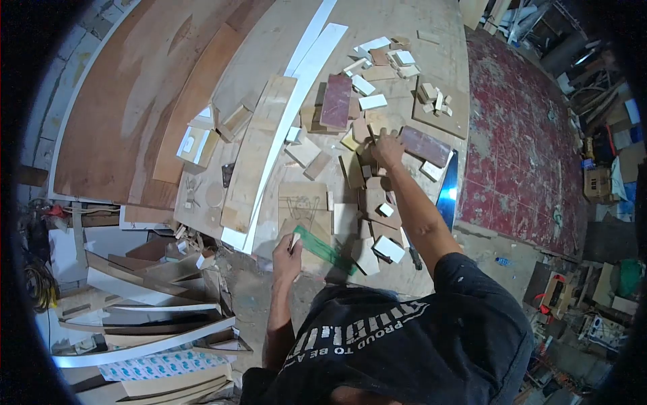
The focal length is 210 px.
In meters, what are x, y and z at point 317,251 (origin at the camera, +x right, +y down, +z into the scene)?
(-0.057, 0.143, 0.694)

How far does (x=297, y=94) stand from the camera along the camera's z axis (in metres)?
0.678

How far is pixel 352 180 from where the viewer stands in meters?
0.693

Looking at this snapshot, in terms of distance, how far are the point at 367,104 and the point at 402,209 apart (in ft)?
1.491

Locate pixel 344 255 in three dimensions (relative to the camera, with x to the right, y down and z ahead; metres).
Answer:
(0.034, 0.159, 0.708)

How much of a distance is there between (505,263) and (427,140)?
1.572m

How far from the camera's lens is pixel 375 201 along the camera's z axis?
679mm

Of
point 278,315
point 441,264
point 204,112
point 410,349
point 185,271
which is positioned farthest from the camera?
point 185,271

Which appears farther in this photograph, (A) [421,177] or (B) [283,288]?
(A) [421,177]

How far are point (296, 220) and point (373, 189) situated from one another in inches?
11.11

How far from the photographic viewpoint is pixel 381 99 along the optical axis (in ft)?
2.248

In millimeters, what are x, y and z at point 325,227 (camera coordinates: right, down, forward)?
(-33, 61, 702)

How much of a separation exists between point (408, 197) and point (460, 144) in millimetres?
504

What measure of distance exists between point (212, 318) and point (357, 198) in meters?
1.557

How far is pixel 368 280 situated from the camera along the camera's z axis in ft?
2.297

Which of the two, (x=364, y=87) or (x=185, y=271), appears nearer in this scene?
(x=364, y=87)

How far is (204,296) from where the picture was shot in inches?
52.79

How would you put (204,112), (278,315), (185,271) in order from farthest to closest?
(185,271), (204,112), (278,315)

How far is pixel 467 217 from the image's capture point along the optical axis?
128.5 cm

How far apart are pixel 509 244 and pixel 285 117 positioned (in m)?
1.964

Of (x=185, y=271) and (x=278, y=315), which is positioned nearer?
(x=278, y=315)

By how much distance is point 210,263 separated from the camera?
4.521 ft

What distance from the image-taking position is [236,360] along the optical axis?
1.385 metres
